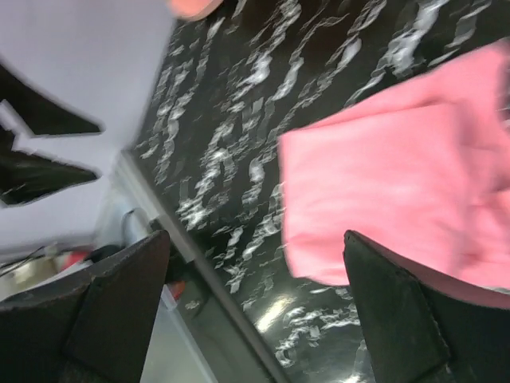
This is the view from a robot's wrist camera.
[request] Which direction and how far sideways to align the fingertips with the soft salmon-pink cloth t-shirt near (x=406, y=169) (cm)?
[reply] right 14.3 cm
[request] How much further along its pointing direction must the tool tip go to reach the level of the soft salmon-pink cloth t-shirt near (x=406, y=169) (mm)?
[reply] approximately 126 mm
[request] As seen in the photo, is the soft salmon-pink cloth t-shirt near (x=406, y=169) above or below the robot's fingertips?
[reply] above
